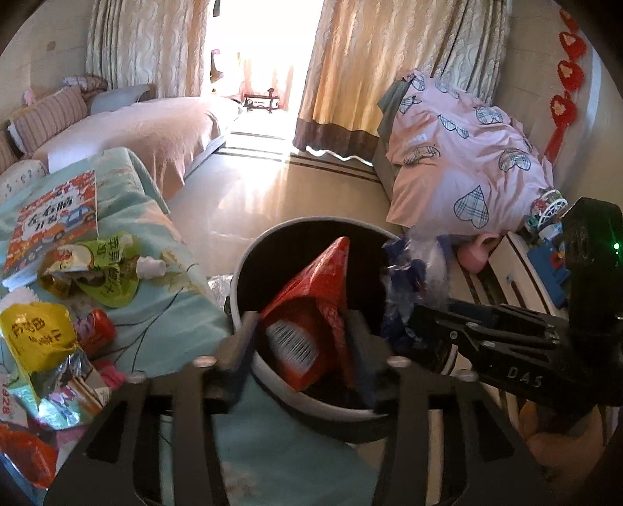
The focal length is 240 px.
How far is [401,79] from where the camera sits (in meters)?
1.135

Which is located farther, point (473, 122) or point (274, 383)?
point (473, 122)

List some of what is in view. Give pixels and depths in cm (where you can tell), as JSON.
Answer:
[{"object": "red wrapper", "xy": [311, 310], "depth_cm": 12.0}, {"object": "picture book", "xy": [54, 221]}, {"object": "light blue cloth", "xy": [171, 303], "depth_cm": 17.5}, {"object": "sofa", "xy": [148, 129], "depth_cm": 77.5}, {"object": "pink quilt", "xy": [466, 163], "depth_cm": 83.3}]

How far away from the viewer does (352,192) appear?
1.365 meters

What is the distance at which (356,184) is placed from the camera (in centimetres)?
145.5

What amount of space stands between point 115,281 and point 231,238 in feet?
2.530

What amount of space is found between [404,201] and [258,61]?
2.676m

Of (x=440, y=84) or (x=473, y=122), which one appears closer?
(x=473, y=122)

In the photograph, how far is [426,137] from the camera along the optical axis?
951 mm

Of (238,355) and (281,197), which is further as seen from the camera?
(281,197)

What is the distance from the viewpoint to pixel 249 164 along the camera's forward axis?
142.3 centimetres

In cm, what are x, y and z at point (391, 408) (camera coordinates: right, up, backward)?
(2.9, -4.9, -6.2)

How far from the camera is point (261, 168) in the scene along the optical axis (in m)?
1.400

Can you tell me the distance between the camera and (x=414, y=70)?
1.027 metres

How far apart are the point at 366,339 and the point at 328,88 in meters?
1.730

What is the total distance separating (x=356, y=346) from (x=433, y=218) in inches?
39.55

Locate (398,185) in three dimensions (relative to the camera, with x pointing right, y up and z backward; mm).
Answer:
(466, 333, -1044)

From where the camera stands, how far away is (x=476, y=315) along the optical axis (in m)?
0.135
